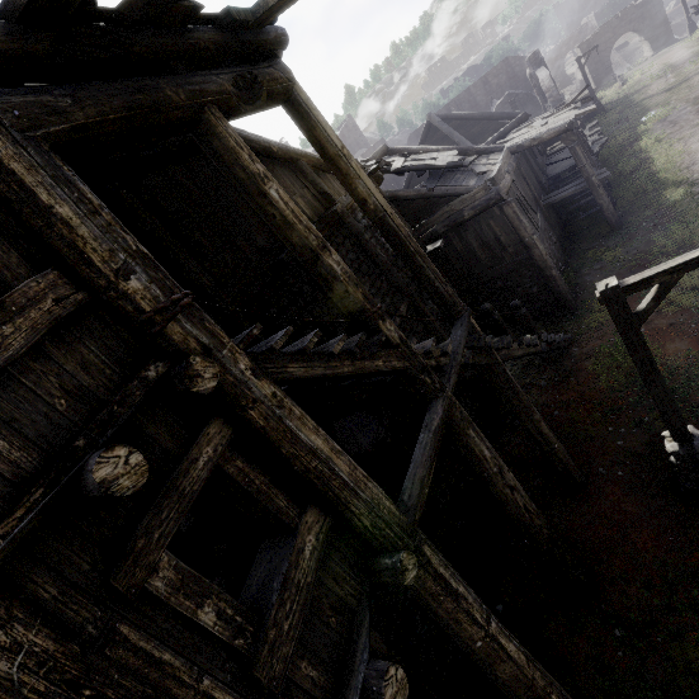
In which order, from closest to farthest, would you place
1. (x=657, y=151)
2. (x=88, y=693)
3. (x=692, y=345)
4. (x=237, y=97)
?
(x=88, y=693), (x=237, y=97), (x=692, y=345), (x=657, y=151)

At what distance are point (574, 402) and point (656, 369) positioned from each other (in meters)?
4.92

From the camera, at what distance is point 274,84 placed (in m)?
5.69

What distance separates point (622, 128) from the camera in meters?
26.3

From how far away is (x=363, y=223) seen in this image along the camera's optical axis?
1083 centimetres

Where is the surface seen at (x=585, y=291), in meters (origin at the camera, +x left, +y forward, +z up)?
(-8.80, 15.16, 2.17)

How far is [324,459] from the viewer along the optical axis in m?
3.84

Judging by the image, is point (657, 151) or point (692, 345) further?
point (657, 151)

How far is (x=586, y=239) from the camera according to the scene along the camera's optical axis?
18.3 meters

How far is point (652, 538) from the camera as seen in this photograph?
7523mm

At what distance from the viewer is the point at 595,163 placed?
65.8 ft

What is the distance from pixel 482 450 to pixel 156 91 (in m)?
6.09

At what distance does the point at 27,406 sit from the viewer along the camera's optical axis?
8.55ft

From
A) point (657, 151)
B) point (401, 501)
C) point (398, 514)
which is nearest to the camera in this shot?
point (398, 514)

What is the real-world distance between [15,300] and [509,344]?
8351 millimetres

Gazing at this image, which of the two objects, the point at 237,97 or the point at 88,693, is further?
the point at 237,97

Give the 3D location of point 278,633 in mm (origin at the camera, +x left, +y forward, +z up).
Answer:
(541, 3059, -2168)

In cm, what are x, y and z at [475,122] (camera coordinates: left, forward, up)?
(-764, 2494, 1380)

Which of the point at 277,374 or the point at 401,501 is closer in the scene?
the point at 277,374

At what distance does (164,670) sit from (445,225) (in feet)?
48.6

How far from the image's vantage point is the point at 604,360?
38.8ft

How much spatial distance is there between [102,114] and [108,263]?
1378mm

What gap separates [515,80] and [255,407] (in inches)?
2394
